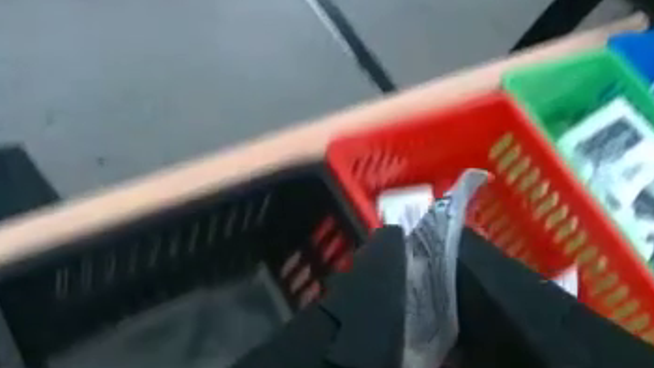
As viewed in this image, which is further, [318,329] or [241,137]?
[241,137]

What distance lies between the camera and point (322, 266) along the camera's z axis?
0.734ft

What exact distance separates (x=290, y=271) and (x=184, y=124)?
1.185m

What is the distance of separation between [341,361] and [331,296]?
17 millimetres

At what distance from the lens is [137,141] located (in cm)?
129.9

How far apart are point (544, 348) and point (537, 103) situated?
29.4 cm

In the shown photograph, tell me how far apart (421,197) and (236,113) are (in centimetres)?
120.2

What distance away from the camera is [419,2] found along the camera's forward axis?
6.625 feet

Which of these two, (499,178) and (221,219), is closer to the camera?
(221,219)

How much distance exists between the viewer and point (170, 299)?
22.4 cm

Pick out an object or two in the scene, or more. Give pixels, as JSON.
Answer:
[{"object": "white packet", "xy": [432, 258]}]

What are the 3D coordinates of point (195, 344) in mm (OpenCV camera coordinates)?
(-46, 56, 220)

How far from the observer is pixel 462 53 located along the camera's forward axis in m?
1.961

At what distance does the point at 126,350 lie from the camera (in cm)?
21.0

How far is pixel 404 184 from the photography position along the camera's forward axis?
28.2 cm

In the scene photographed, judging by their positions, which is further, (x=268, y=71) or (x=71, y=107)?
(x=268, y=71)

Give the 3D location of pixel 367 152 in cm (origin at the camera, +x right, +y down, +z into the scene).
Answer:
(1.6, -1.3, 23.9)

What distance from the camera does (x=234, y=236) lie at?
8.60 inches
